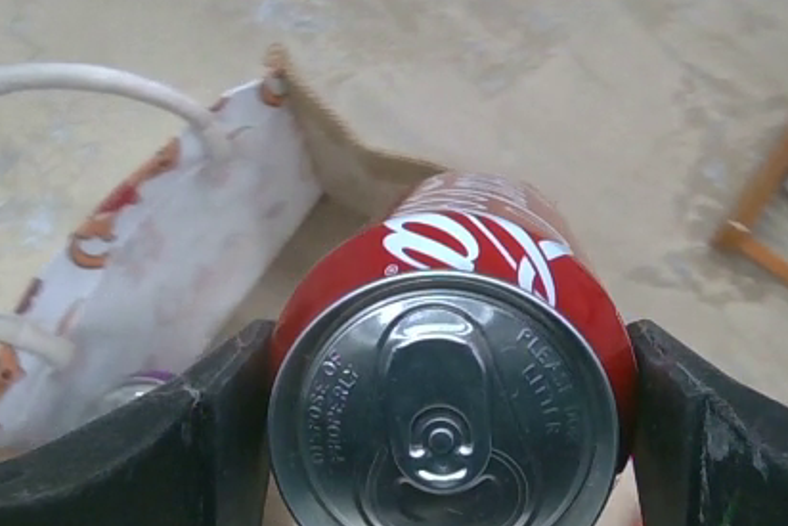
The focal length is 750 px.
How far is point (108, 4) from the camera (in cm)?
51.2
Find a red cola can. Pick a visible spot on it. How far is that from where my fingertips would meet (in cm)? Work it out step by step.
Where the fingertips would meet: pixel (454, 336), depth ≈ 15.0 cm
Red cola can: pixel (454, 404), depth ≈ 11.5 cm
Ahead = object depth − fingertip depth = 11.5 − 15.0 = -3.5 cm
Right of the fingertips ≈ 0.0 cm
Down from the fingertips ≈ 0.7 cm
Straight-line distance = √(ahead² + right² + down²) = √((-3.5)² + 0.0² + 0.7²) = 3.6 cm
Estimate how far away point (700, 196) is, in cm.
49.5
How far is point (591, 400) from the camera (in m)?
0.116
